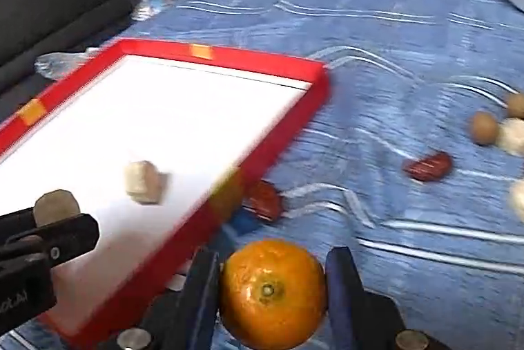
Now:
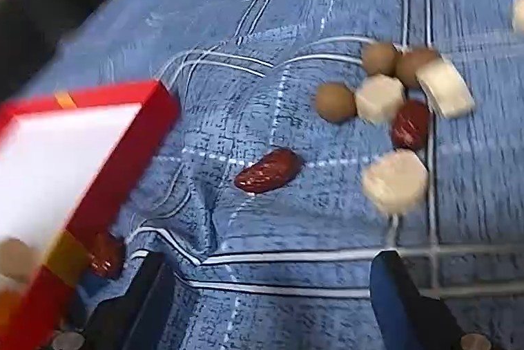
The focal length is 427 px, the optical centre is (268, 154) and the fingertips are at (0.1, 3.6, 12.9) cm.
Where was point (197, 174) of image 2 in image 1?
[372, 153]
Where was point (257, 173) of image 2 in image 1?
[426, 165]
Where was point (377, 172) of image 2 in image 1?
[522, 188]
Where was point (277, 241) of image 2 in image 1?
[457, 218]
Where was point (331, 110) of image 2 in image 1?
[484, 133]
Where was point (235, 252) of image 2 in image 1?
[417, 220]
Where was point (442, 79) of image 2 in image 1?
out of view
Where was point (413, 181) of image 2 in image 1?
out of view
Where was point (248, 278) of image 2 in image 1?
[420, 244]
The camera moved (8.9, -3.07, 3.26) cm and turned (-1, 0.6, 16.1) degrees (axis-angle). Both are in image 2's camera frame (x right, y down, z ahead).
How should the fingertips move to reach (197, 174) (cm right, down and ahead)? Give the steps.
Same point in image 1: (372, 153)
Lens distortion: small
Without the rotation = (372, 153) rotated by (1, -0.6, -16.1) degrees = (362, 118)
Shift in x = 362 - 197 = 165 px
Pixels from centre = 362 - 268 = 94 px
Depth = (focal length × move right - pixels from centre × move ahead) / shift = (427 × 8.9 - 94 × 3.26) / 165 = (3800.3 - 306.44) / 165 = 3493.86 / 165 = 21.2 cm
Right of the camera = (x - centre x) × depth / focal length = (197 - 268) × 21.2 / 427 = -3.5 cm
Down from the camera = (y - centre y) × depth / focal length = (174 - 154) × 21.2 / 427 = 1.0 cm
Offset = (right, down, depth) - fingertips = (-3.5, 1.0, 21.2) - (0.1, 3.6, 12.9) = (-3.6, -2.6, 8.3) cm
Between the fingers? no
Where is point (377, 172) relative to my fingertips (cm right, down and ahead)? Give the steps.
Same point in image 1: (522, 188)
Lens distortion: too large to triangulate
Estimated depth ≈ 16.4 cm
Right of the camera = (x - centre x) × depth / focal length = (377 - 268) × 16.4 / 427 = 4.2 cm
Down from the camera = (y - centre y) × depth / focal length = (172 - 154) × 16.4 / 427 = 0.7 cm
Offset = (right, down, depth) - fingertips = (4.2, 0.7, 16.4) - (0.1, 3.6, 12.9) = (4.1, -2.9, 3.5) cm
Between the fingers? no
